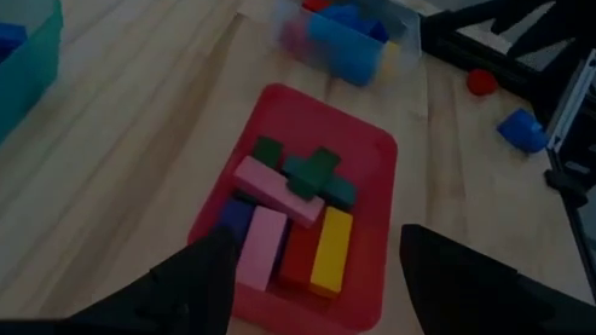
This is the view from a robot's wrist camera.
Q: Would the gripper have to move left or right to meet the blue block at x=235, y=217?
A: left
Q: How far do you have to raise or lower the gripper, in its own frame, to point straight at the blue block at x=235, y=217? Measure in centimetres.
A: down by 7.6
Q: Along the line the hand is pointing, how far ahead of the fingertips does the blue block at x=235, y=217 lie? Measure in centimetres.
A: 17.5
